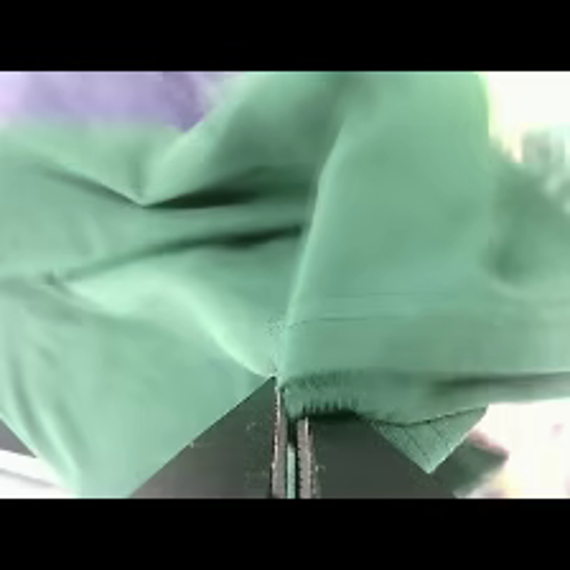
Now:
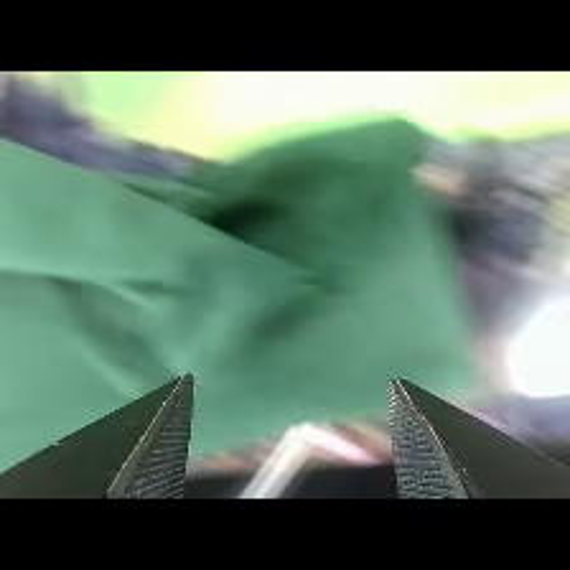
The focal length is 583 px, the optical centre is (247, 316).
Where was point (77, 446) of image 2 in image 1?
on the gripper
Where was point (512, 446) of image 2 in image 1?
on the gripper
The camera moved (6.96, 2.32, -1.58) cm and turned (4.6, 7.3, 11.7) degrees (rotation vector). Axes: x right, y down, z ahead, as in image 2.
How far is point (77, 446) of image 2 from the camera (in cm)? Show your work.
Match in image 1: it moves with the camera, so can't triangulate
Depth ≈ 12.5 cm
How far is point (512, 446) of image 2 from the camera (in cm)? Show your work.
Match in image 1: it moves with the camera, so can't triangulate
Depth ≈ 12.5 cm
